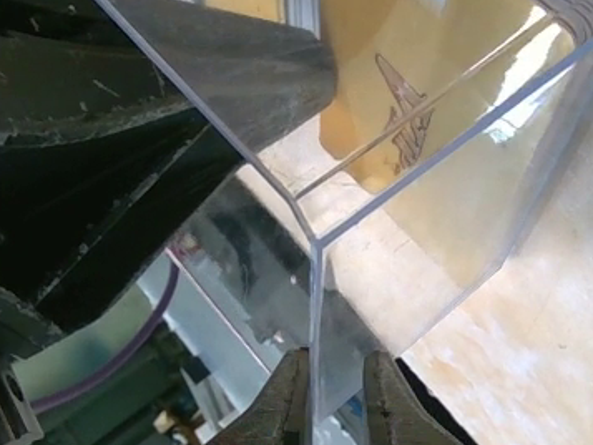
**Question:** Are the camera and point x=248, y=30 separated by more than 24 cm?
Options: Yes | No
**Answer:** No

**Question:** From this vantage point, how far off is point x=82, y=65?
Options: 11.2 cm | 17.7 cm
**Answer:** 11.2 cm

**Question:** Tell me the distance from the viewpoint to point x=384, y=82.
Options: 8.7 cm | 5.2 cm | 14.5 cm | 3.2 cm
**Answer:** 14.5 cm

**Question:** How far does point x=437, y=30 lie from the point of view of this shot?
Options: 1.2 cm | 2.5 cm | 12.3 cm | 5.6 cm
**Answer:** 12.3 cm

